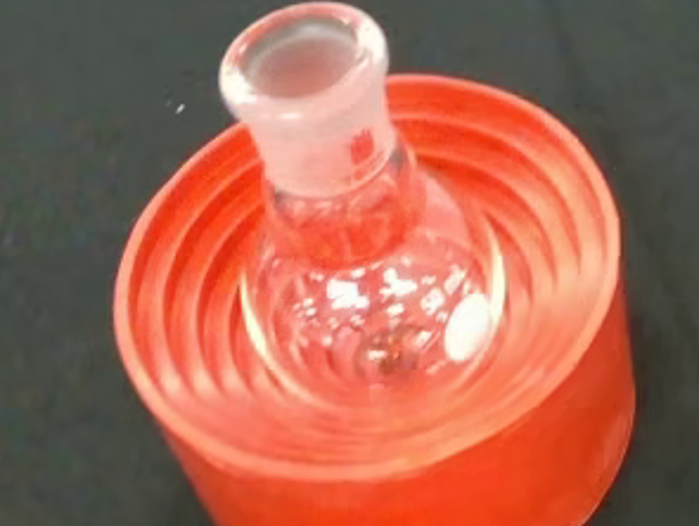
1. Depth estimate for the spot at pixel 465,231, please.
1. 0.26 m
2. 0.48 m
1
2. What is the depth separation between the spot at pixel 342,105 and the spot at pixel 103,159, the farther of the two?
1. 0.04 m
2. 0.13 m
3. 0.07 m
2
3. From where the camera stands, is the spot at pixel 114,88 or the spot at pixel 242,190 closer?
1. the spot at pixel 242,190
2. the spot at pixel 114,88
1
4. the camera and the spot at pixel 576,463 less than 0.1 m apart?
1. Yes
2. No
2
